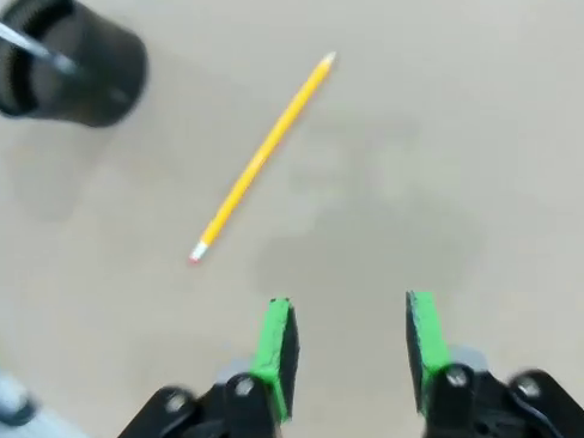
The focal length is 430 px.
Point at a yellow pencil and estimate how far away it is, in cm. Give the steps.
Pixel: (296, 104)
Edge pixels: (190, 261), (332, 52)
Size in pixels = sqrt((332 - 190)^2 + (261 - 52)^2) = 253 px
Actual size ≈ 17.9 cm
Distance from the camera = focal length * actual size / size in pixels = 430 * 17.9 / 253 = 30.4 cm
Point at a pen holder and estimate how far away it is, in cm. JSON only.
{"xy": [95, 96], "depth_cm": 23.2}
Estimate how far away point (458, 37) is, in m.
0.286
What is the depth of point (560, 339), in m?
0.321
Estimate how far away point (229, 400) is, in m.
0.094
